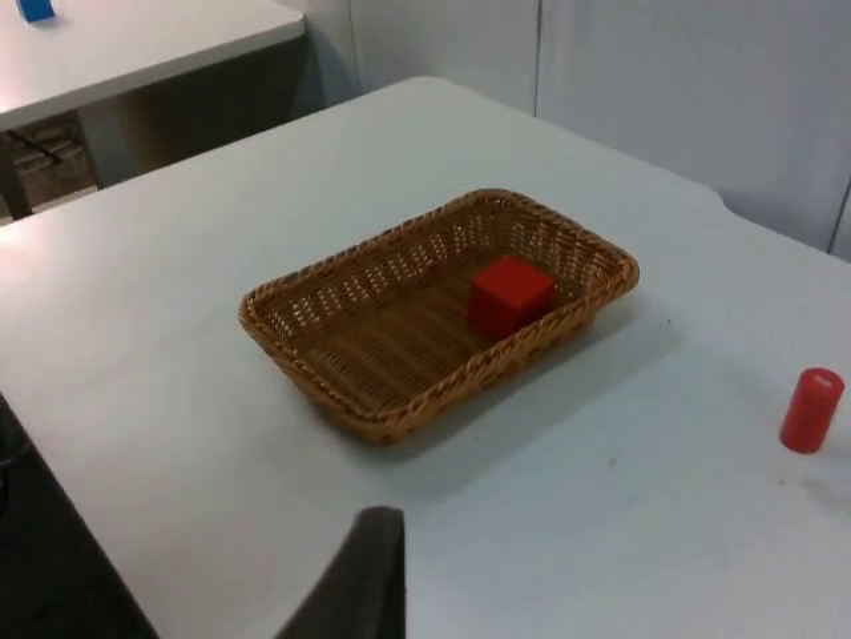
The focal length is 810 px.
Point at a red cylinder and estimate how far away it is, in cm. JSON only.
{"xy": [819, 386], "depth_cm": 55.0}
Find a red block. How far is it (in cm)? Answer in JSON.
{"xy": [512, 293], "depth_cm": 63.5}
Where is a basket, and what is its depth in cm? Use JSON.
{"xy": [364, 326], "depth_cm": 69.2}
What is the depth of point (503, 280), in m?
0.65
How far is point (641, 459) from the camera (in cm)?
58.5
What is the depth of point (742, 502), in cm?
55.3
